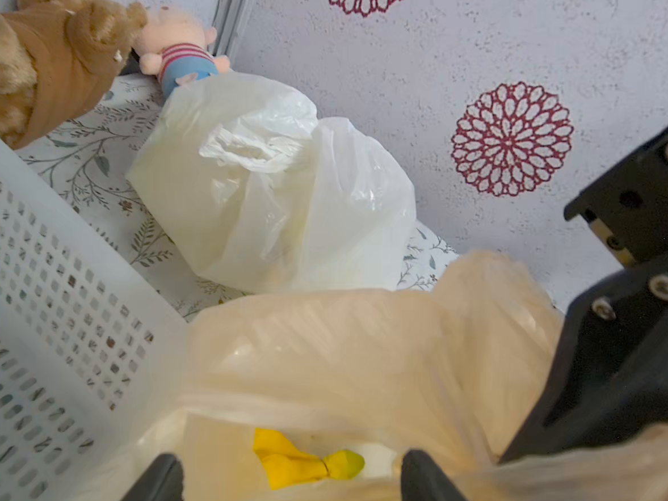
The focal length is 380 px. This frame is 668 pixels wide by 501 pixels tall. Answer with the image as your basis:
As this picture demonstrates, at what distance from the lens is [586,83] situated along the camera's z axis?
0.577m

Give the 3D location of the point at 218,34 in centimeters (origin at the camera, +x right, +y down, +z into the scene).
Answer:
(-22.1, -38.2, 70.9)

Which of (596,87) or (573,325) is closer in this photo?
(573,325)

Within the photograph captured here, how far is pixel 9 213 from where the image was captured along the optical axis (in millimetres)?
223

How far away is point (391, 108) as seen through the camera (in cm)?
69.2

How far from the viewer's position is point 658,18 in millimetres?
522

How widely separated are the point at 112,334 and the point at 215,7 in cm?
64.9

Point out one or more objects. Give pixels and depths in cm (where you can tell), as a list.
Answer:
- white plastic bag [273, 182]: 33.0 cm
- yellow banana [302, 463]

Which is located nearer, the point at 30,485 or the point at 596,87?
the point at 30,485

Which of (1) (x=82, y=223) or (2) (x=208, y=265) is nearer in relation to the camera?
(1) (x=82, y=223)

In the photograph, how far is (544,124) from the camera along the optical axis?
2.027 ft

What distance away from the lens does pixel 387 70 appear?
0.667 metres

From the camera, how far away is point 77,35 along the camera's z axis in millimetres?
334

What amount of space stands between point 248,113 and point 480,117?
45.1 centimetres

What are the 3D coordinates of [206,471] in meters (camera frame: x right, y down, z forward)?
(-0.058, 0.094, 0.167)

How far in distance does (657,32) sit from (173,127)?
1.999 ft

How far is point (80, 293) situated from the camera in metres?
0.223

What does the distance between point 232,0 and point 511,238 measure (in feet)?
2.109
